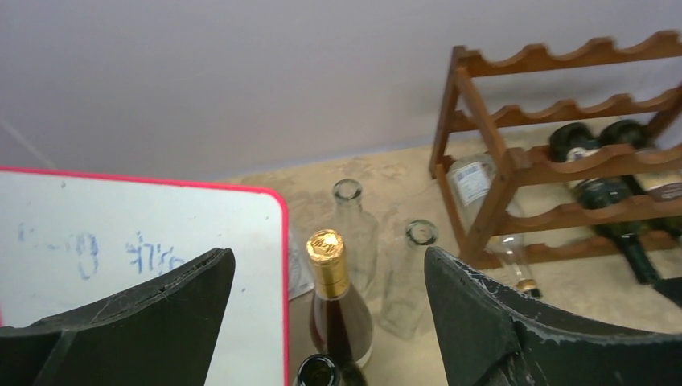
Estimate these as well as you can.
For alignment with the gold-capped bottle at (342, 327), what lateral step should the arm take? [cm] right 0.4
Could you work out how far sideways the hand needs to shift to line up with the whiteboard at (100, 231)? [cm] left 28.4
how far forward must the claw go to be level with the whiteboard at (100, 231)
[cm] 16.3
